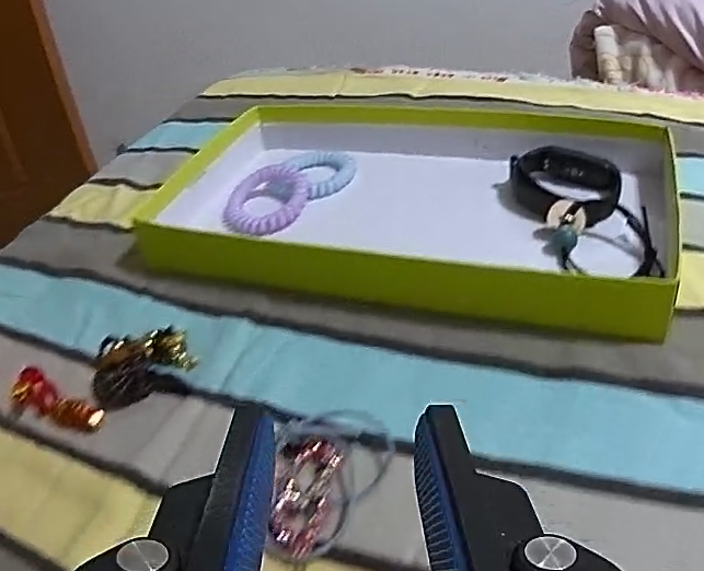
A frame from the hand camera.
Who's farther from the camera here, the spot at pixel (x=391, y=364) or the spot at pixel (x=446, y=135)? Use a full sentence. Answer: Between the spot at pixel (x=446, y=135) and the spot at pixel (x=391, y=364), the one that lies farther from the camera is the spot at pixel (x=446, y=135).
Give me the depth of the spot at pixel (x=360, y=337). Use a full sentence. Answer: Seen from the camera, the spot at pixel (x=360, y=337) lies at a depth of 12.1 inches.
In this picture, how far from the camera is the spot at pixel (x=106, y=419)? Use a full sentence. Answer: The spot at pixel (x=106, y=419) sits 11.2 inches from the camera.
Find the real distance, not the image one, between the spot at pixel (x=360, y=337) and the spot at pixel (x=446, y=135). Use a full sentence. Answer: Measured in 3D, the distance from the spot at pixel (x=360, y=337) to the spot at pixel (x=446, y=135) is 6.7 inches.
